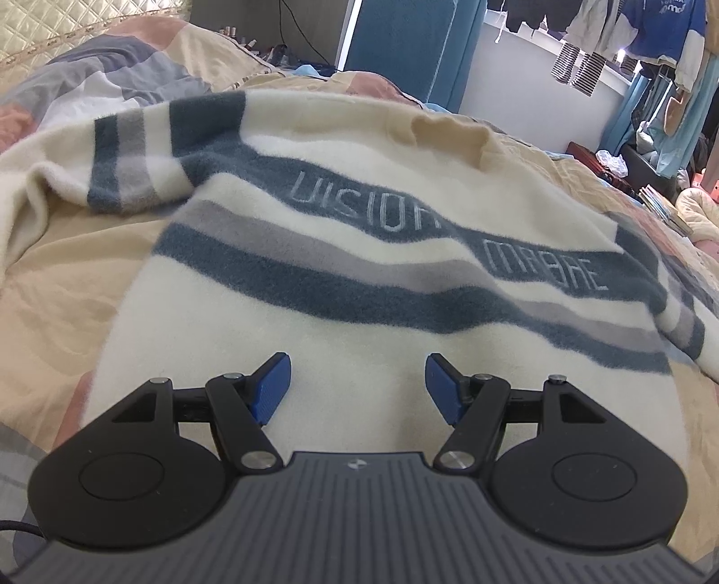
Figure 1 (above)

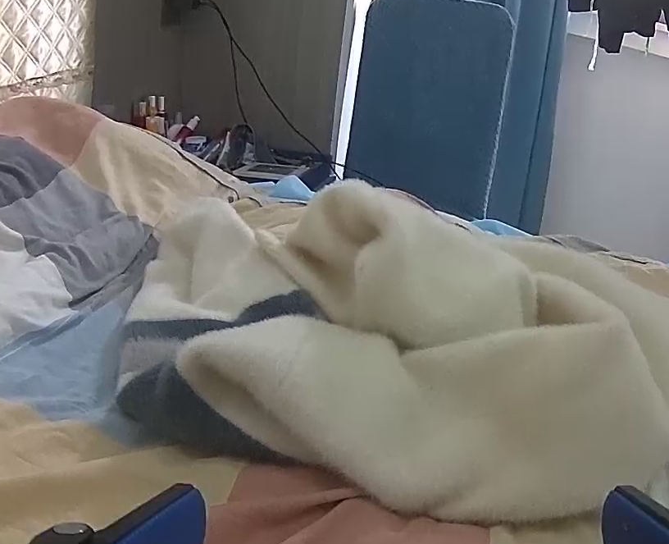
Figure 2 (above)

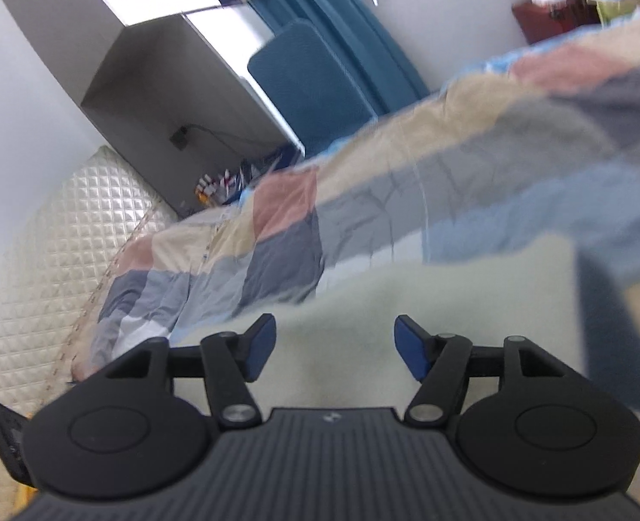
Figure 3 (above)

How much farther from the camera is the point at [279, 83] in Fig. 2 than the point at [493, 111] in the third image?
113.0cm
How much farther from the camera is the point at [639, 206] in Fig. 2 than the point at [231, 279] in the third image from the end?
198.5cm
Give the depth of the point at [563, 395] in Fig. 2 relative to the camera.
37.9cm
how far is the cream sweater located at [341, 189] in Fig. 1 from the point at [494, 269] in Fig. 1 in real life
15.3cm
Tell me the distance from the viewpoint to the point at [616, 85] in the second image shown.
204.4cm
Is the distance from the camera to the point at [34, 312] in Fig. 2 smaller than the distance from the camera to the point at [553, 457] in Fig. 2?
nope
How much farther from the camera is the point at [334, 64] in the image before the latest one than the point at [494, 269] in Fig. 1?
118.6cm
